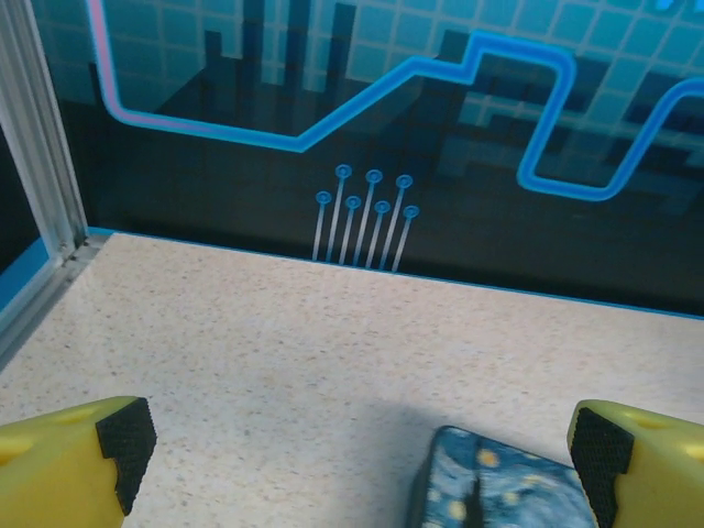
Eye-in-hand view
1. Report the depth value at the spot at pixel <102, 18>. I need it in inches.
16.3 in
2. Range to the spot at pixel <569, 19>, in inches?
16.1 in
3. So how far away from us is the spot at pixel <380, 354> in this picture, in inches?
18.2 in
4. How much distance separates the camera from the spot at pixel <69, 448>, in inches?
2.7 in
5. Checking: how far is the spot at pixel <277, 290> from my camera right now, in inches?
20.1 in
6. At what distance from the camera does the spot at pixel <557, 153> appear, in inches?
19.3 in
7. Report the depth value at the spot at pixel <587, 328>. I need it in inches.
21.9 in
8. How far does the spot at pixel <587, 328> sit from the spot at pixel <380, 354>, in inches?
11.6 in
